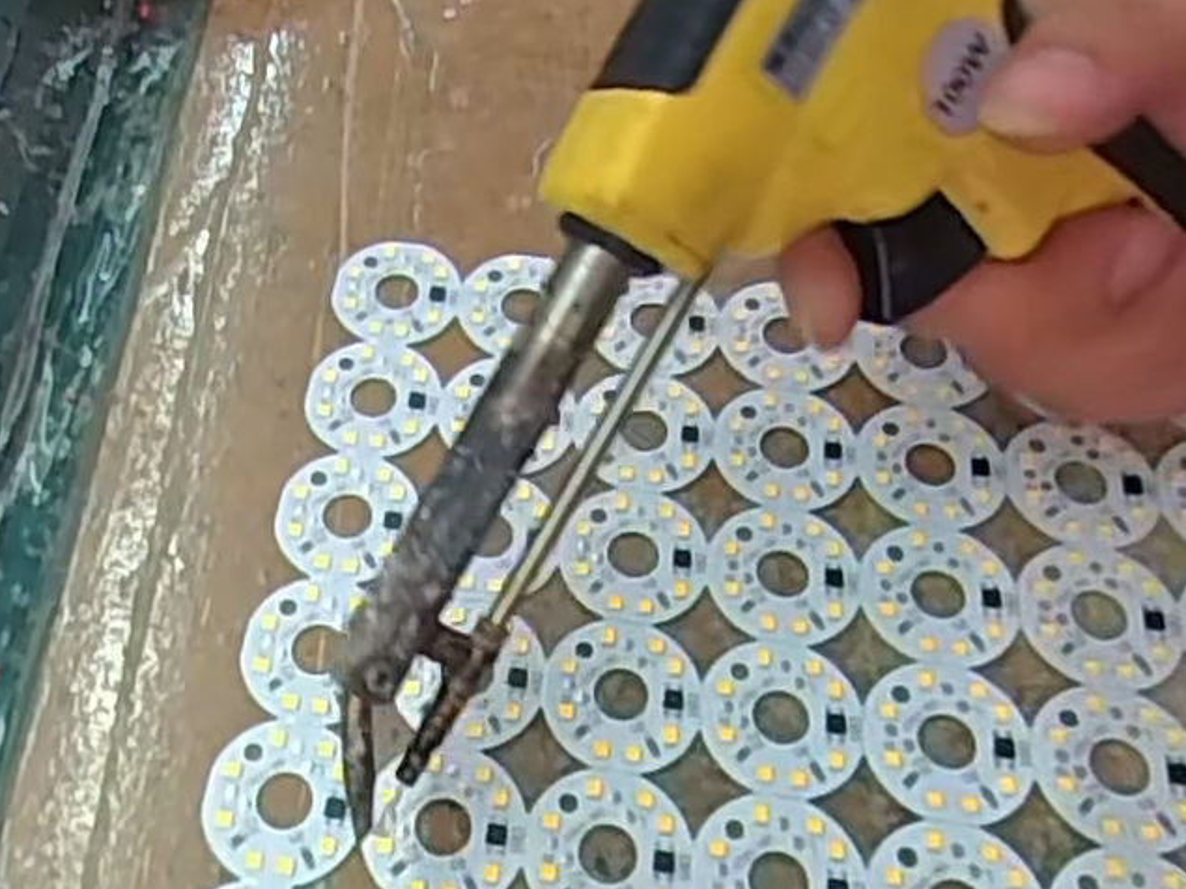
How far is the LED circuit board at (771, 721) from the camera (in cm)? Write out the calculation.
Endpoints: (701, 721), (861, 721)
Real size ≈ 3.1 cm
Apparent size = 861 - 701 = 160 px
Focal length ≈ 1320 px
Depth = focal length × real size / apparent size = 1320 × 3.1 / 160 = 25.6 cm
